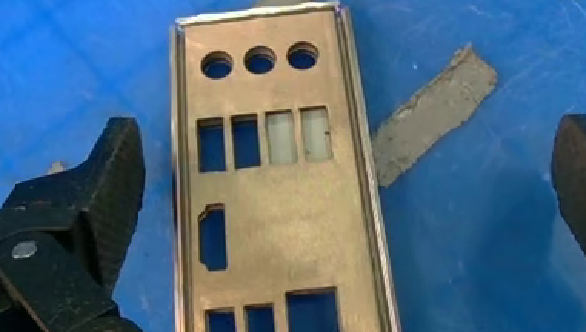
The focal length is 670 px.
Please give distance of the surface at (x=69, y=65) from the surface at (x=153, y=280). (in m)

0.064

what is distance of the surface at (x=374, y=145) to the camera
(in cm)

17.0

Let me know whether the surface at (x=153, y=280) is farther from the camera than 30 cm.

No.

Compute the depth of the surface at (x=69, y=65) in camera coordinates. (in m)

0.181

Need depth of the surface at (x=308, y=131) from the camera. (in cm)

16.8

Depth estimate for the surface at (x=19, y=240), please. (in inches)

4.4

